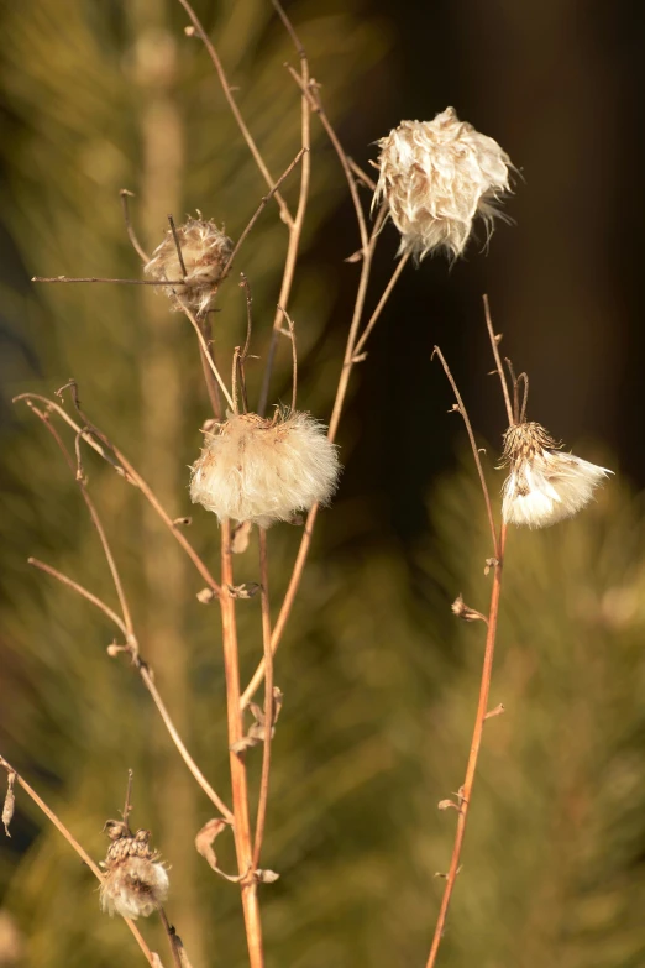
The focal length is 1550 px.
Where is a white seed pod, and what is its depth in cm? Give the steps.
Location: (440, 182)
Opposite edges: (424, 257), (451, 108)
Size in the image = sqrt((451 - 424)^2 + (257 - 108)^2) = 151 px
True size: about 2.5 cm
Depth = focal length * true size / size in the image = 1550 * 2.5 / 151 = 25.7 cm
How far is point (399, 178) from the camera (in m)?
0.252
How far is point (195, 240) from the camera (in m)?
0.249
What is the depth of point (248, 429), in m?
0.237
